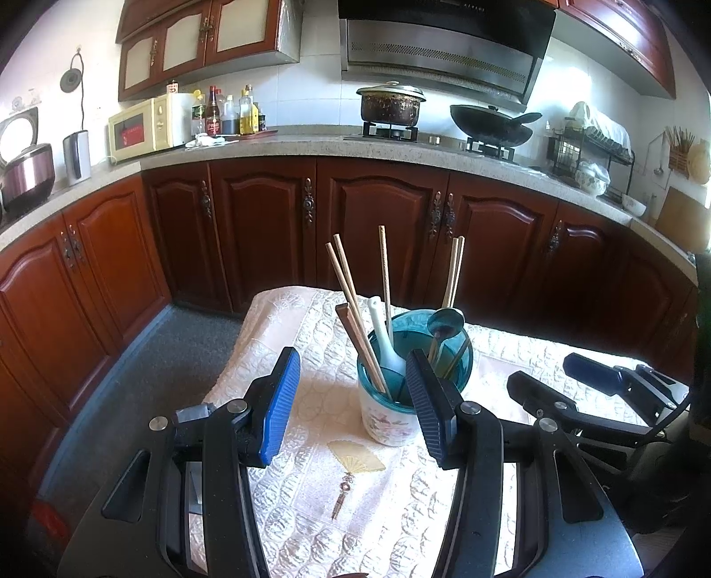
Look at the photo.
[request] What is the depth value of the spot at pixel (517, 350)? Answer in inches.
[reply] 15 in.
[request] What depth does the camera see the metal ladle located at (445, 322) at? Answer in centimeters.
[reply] 27 cm.
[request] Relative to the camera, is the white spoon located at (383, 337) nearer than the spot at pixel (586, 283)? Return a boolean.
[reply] True
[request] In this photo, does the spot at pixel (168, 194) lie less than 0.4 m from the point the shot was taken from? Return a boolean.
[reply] False
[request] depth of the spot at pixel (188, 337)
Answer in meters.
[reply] 1.11 m.
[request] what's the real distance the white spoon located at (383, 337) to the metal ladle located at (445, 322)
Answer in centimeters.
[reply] 7 cm.
